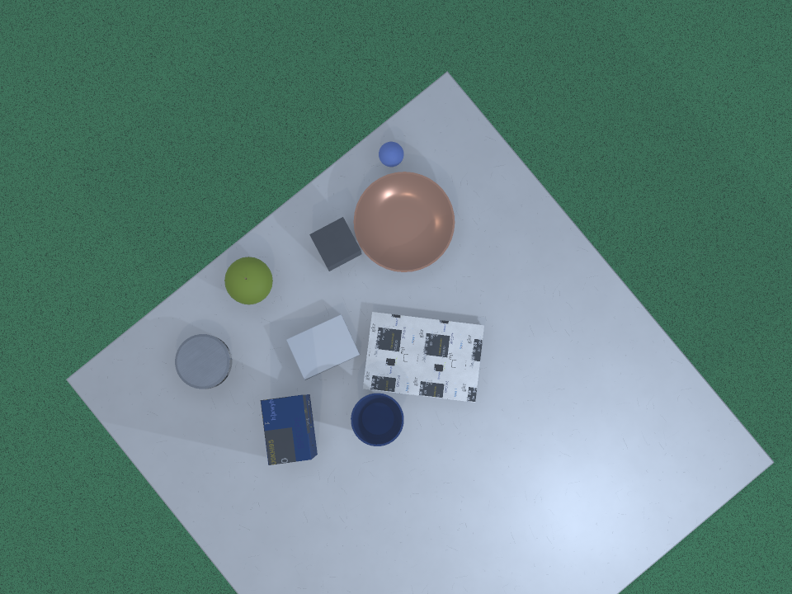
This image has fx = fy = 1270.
Please tell me the depth of the point at column 33, row 352 as seen from the camera. [cm] Answer in a sentence.
=> The camera depth at the point at column 33, row 352 is 261 cm.
Camera-to-cup located at column 377, row 419 range (cm)? Answer in a sentence.
=> The picture puts the cup located at column 377, row 419 at a depth of 199 cm.
How far from the camera would you say the box located at column 289, row 429 is (cm)? Answer in a sentence.
=> Along the camera's viewing axis, the box located at column 289, row 429 is 183 cm out.
